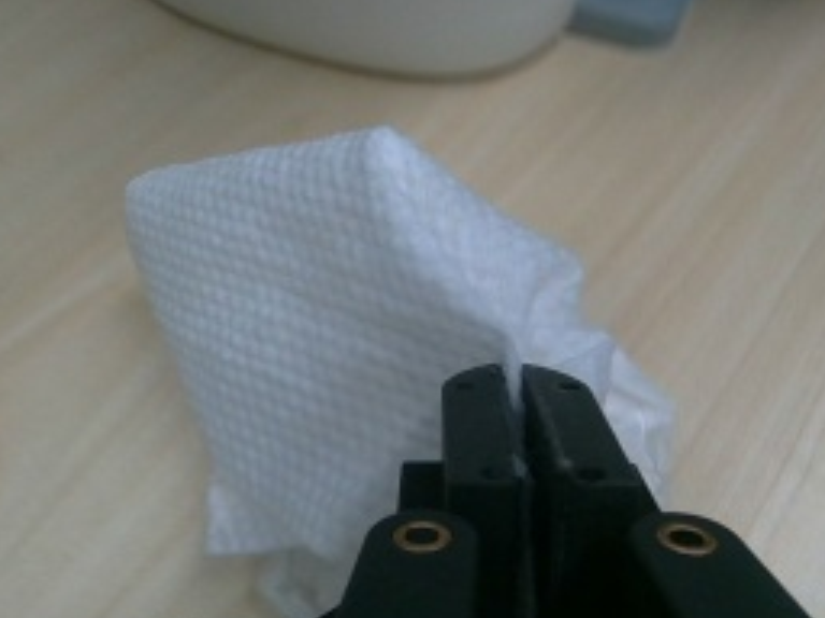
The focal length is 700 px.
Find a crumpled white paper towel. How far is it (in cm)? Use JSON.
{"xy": [327, 313], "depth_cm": 13.6}
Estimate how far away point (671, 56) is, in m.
0.237
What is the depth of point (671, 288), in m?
0.194
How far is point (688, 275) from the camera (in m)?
0.196
